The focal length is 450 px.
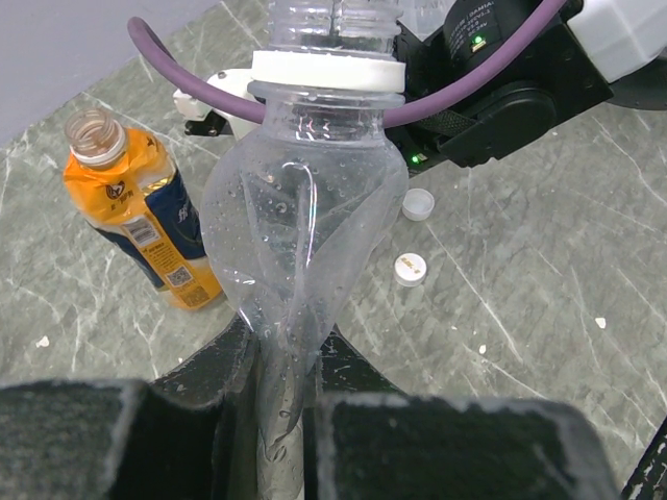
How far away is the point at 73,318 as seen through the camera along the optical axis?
0.416 m

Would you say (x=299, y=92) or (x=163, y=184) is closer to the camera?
(x=299, y=92)

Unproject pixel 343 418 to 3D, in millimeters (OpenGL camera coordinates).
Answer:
(1, -12, -33)

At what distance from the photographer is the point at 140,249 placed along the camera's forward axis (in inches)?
12.31

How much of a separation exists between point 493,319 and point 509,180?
157 millimetres

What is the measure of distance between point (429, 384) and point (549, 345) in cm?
10.9

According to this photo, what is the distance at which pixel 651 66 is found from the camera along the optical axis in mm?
531

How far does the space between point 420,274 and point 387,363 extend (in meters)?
0.086

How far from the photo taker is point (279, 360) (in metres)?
0.093

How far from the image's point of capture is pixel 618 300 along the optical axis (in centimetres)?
40.7

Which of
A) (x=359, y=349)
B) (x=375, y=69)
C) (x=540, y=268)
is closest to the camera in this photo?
(x=375, y=69)

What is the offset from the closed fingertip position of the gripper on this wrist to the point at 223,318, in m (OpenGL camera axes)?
(-0.088, -0.045, -0.263)

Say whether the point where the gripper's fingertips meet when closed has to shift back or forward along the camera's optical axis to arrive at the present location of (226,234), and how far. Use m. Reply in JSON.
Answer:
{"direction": "back", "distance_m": 0.049}

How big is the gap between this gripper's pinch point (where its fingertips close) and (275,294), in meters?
0.053

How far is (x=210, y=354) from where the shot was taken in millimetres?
92

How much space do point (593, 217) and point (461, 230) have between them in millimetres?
130

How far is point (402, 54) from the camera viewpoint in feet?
0.782

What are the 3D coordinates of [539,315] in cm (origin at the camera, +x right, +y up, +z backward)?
(18.0, -5.7, -40.3)

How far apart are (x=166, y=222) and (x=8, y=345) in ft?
0.789

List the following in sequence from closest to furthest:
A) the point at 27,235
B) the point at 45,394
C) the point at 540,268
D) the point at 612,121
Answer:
1. the point at 45,394
2. the point at 540,268
3. the point at 27,235
4. the point at 612,121

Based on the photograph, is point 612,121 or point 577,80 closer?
point 577,80

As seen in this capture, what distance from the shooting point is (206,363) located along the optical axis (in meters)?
0.088

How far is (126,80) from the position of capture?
578 millimetres

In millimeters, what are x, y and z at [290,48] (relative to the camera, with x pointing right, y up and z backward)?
(-8, 38, -84)

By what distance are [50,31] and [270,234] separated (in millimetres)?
582

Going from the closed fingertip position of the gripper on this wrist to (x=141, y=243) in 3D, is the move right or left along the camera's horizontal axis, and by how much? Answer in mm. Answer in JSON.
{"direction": "left", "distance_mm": 121}

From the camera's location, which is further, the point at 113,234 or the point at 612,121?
the point at 612,121
